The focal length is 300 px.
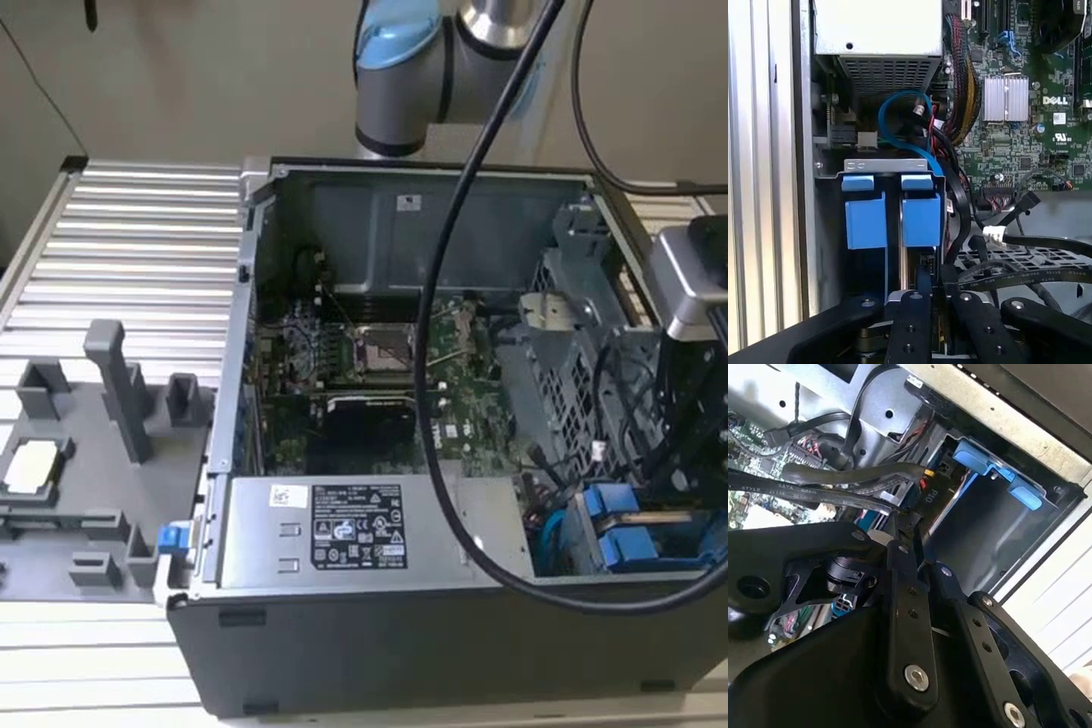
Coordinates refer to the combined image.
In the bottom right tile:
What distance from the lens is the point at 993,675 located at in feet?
0.239

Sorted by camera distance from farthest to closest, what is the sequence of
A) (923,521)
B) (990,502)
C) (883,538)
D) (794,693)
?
1. (990,502)
2. (923,521)
3. (883,538)
4. (794,693)

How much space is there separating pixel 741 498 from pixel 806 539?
0.241 metres

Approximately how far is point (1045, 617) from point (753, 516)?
1.190 feet

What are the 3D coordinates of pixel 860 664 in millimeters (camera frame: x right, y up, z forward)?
(-12, -27, 69)

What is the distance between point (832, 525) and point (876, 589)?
0.094 ft

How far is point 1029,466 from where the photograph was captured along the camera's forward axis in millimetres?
139

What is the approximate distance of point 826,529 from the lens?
4.06 inches

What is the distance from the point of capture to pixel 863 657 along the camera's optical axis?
71 mm

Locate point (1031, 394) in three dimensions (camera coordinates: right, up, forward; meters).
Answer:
(0.046, 0.058, 0.115)

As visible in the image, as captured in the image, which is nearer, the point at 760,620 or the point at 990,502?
the point at 760,620

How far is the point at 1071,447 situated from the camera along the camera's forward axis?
126mm

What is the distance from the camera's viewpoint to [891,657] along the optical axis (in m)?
0.066

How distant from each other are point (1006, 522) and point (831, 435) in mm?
166

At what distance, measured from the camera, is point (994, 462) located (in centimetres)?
14.7

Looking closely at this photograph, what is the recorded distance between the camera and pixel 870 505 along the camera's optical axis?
14.9 cm
